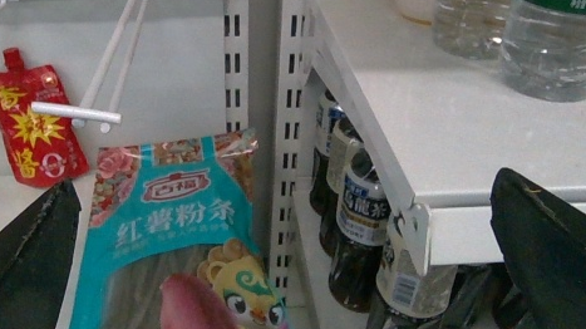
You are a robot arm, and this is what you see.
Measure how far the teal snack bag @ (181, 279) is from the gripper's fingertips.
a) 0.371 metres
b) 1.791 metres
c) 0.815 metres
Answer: a) 0.371 metres
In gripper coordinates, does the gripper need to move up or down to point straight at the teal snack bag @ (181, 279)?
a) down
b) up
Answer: a) down
